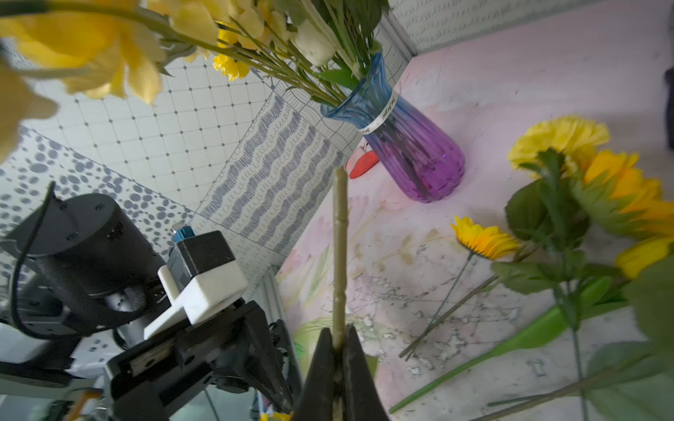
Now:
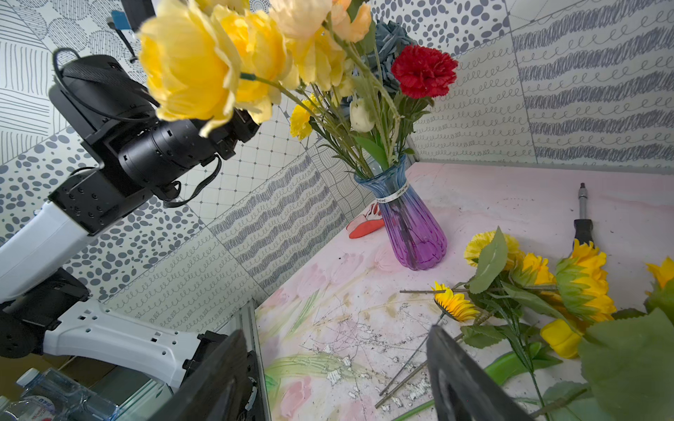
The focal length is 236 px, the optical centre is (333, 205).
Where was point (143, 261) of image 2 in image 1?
hidden
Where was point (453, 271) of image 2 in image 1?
[478, 192]
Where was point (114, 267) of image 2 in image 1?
hidden
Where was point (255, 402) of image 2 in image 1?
[289, 372]
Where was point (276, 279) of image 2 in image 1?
[288, 240]
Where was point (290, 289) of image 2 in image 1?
[302, 249]
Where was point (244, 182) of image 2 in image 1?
[216, 152]
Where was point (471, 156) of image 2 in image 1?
[486, 23]
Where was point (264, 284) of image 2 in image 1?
[278, 248]
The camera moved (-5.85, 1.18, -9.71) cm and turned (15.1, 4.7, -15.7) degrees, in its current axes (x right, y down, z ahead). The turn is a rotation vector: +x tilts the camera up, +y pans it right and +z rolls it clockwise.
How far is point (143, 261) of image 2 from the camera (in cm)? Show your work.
In image 1: hidden, so can't triangulate
Depth by eye ≈ 61.7 cm
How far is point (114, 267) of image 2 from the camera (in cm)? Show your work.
In image 1: hidden, so can't triangulate
Depth by eye ≈ 59.6 cm
